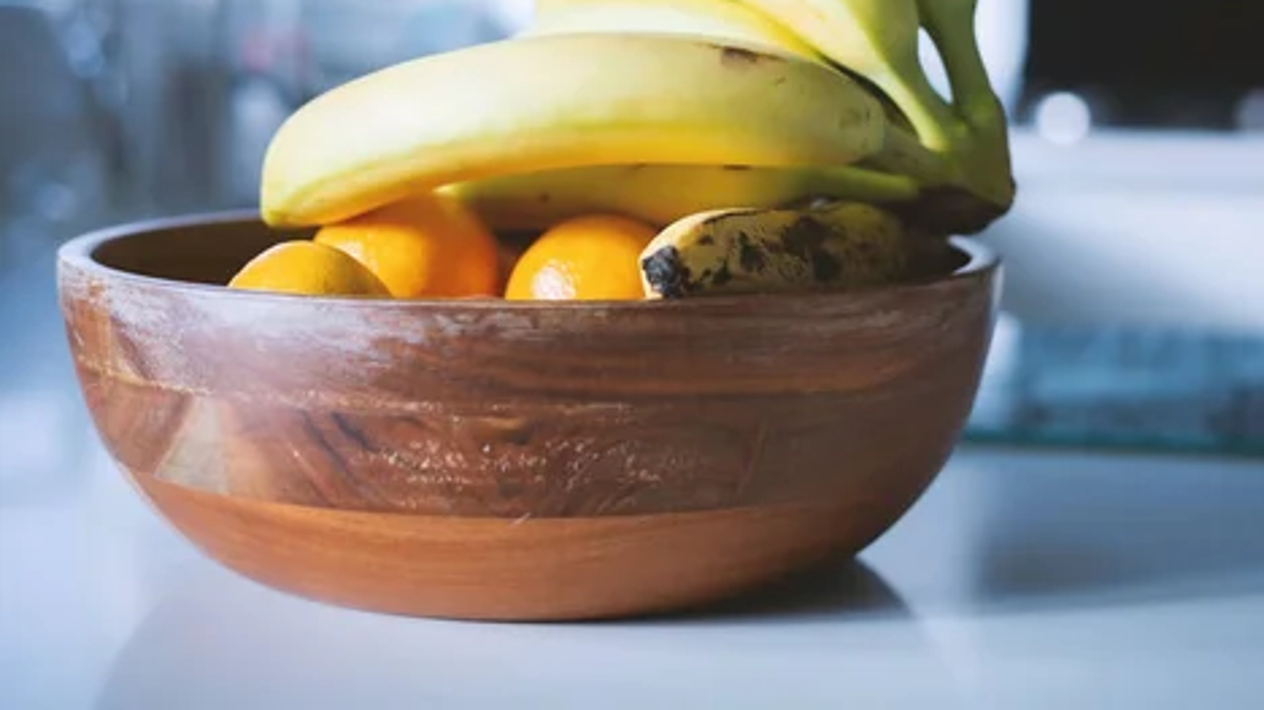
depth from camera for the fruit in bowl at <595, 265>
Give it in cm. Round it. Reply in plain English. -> The fruit in bowl at <595, 265> sits 79 cm from the camera.
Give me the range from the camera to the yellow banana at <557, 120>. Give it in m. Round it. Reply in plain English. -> The yellow banana at <557, 120> sits 0.77 m from the camera.
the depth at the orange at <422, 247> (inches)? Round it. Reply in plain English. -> The orange at <422, 247> appears at a camera distance of 32 in.
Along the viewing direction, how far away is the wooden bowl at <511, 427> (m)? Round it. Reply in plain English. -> The wooden bowl at <511, 427> is at a depth of 0.73 m.
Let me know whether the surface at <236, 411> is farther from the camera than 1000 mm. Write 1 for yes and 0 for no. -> 0
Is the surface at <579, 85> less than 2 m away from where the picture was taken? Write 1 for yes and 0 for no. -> 1
